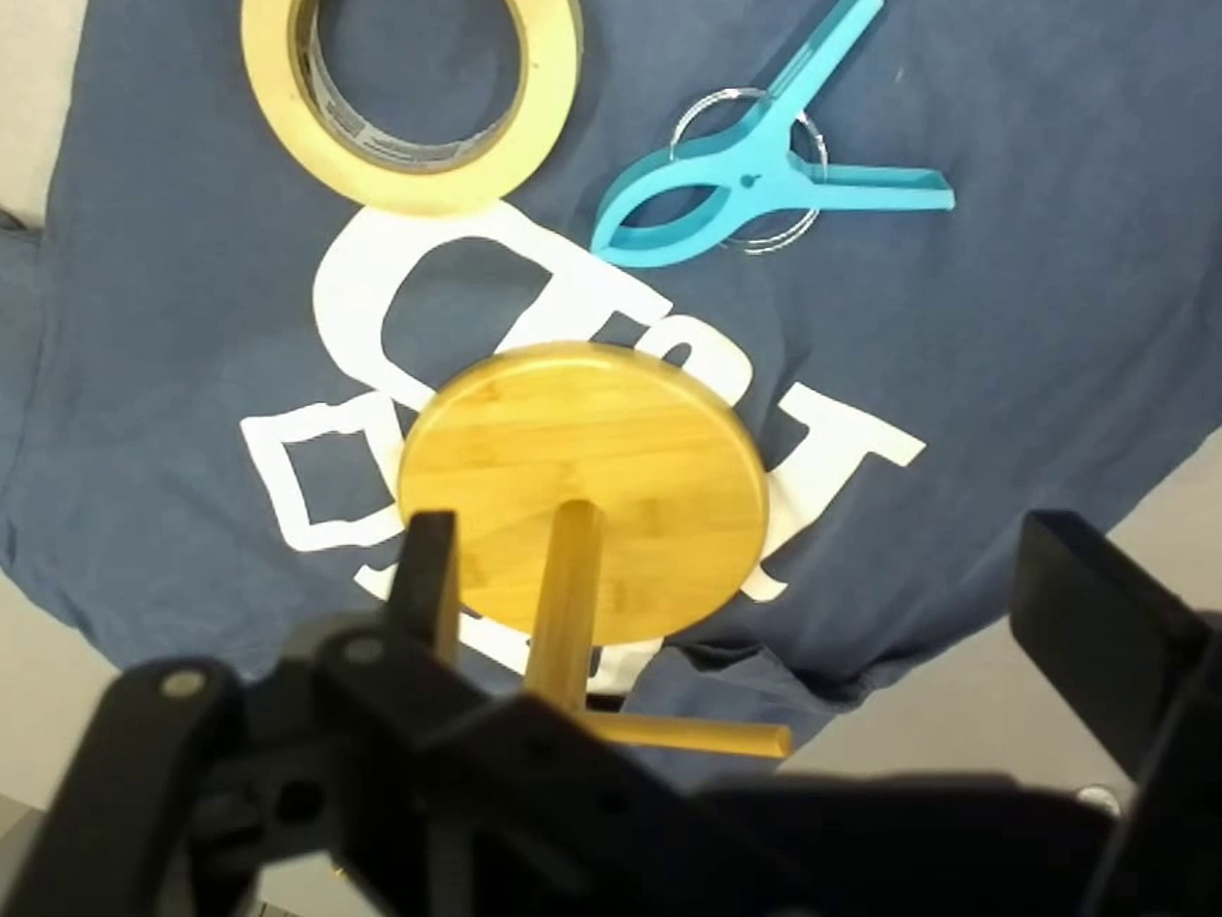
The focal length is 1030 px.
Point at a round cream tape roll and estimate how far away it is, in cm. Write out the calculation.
Location: (413, 179)
Endpoints: (245, 59), (579, 59)
Span in pixels = 579 − 245 = 334 px
Actual span ≈ 11.2 cm
Distance = focal length × actual span / span in pixels = 1030 × 11.2 / 334 = 34.5 cm
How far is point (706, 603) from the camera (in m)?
0.467
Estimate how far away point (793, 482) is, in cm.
43.4
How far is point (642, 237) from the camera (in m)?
0.384
